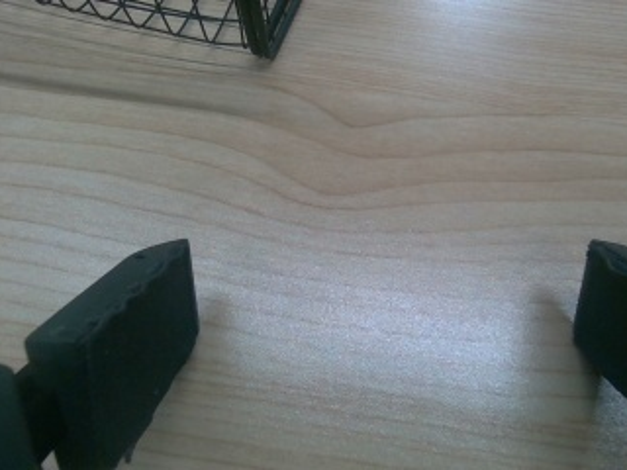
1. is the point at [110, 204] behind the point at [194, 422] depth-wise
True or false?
True
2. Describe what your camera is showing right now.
My two dark gripper fingers are open over a light wooden surface, with part of a black wire mesh object at the top left edge.
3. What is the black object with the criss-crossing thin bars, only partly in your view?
Part of a wire mesh basket
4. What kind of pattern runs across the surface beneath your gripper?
It has a wavy wood-grain pattern of thin, curving lines.
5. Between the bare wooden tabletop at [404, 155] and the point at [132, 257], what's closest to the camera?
The point at [132, 257] is the nearer one.
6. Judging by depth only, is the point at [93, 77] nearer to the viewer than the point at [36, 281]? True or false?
False
